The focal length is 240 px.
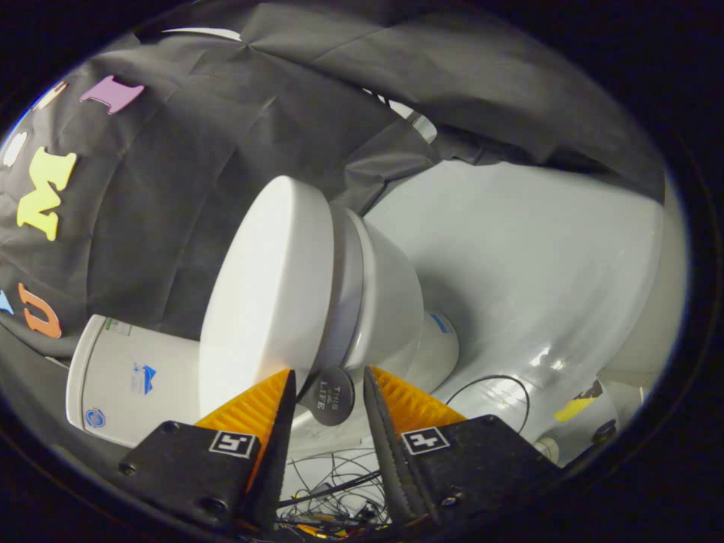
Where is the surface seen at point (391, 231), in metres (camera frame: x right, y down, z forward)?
(0.114, -0.170, 0.902)

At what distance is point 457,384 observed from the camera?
482mm

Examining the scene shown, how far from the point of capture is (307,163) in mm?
884

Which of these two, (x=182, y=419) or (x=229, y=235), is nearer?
(x=182, y=419)

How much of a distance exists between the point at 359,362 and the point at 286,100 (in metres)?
0.979

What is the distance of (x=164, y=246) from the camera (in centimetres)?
72.7

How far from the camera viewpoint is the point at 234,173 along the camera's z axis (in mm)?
784

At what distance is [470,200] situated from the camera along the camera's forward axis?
2.286ft

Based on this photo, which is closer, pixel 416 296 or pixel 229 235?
pixel 416 296

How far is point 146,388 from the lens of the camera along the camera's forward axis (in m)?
0.269

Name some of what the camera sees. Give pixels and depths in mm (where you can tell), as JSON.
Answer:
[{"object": "yellow-and-black scrap", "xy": [576, 407]}, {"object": "glossy pale-grey floor", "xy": [519, 249], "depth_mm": 517}]

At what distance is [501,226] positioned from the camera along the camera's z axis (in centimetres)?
57.8

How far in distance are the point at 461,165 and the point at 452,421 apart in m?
0.938

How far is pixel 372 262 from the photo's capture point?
0.211 metres

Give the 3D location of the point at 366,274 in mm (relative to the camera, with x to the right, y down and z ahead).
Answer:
(4, 3, 203)

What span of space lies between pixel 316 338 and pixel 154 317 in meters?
1.140

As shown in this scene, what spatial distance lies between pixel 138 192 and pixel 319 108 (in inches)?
30.78

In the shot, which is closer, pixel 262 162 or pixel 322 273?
pixel 322 273
